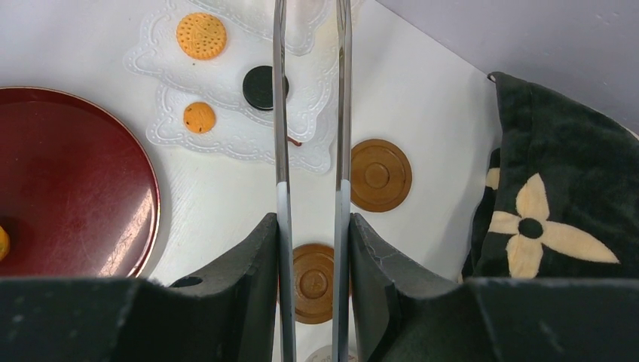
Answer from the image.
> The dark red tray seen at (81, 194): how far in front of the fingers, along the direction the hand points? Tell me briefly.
Around 166 mm to go.
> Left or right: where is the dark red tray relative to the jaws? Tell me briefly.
From what I can see, left.
